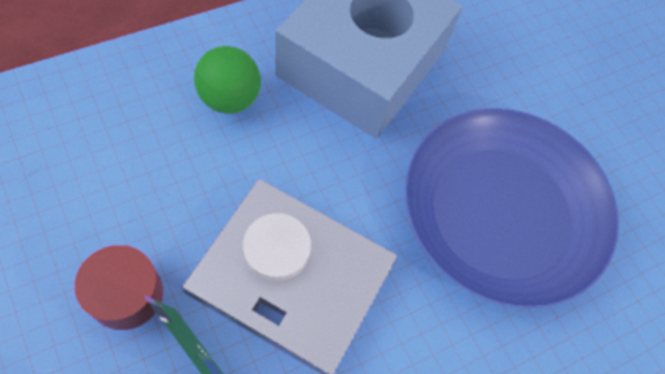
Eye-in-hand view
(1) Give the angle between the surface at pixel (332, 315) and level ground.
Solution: around 0°
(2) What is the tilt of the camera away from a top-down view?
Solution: around 27°
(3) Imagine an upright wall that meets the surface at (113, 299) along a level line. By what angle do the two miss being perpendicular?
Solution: around 0°
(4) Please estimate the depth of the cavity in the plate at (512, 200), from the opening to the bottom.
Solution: around 2.0 cm
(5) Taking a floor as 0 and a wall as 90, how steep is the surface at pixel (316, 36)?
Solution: around 0°
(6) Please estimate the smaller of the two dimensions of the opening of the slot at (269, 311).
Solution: around 1.1 cm
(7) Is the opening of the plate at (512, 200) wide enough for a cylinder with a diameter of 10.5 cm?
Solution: yes
